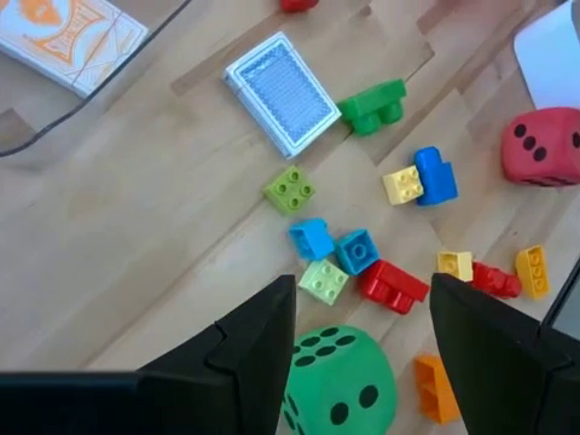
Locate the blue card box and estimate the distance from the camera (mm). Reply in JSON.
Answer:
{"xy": [283, 92], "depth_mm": 345}

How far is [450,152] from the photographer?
0.437m

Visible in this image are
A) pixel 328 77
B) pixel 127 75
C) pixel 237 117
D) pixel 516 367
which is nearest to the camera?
pixel 516 367

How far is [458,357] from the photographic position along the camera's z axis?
0.085m

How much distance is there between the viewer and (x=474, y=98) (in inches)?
17.89

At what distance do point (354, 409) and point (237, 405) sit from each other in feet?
0.866

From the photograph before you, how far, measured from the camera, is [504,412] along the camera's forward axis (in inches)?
2.62

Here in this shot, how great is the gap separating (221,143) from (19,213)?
15.1 cm

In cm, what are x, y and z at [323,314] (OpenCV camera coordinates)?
(3.2, 9.2, 37.0)

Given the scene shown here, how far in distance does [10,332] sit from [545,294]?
572 millimetres

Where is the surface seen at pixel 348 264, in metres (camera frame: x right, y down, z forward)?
(0.055, 0.043, 0.358)

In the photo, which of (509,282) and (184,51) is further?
(509,282)

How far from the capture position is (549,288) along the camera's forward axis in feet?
1.503

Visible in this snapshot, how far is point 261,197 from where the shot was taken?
353 mm

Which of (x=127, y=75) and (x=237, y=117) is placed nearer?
(x=127, y=75)

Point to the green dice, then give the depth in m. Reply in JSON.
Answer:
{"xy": [335, 375], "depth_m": 0.289}

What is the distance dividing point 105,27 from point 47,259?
169 millimetres

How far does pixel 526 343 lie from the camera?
6.2 cm

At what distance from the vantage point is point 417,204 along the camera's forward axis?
416mm
